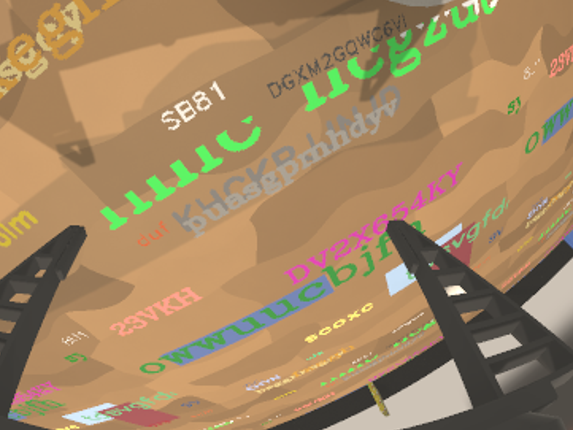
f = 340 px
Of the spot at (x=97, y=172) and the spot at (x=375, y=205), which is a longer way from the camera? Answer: The spot at (x=375, y=205)
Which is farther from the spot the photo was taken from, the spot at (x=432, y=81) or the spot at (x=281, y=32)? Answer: The spot at (x=432, y=81)
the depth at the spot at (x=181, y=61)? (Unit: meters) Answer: 0.100 m
